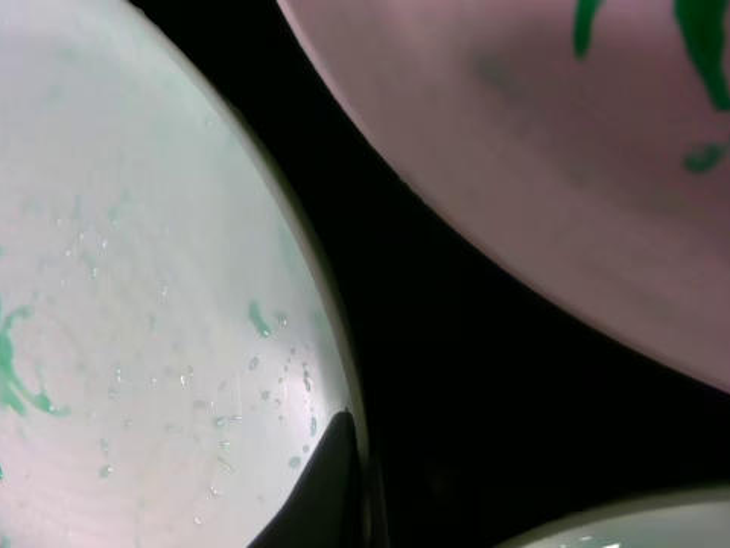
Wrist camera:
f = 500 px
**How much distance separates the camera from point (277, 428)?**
Looks like 10.7 cm.

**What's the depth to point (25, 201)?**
That's 11.9 cm.

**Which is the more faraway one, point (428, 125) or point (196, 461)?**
It's point (196, 461).

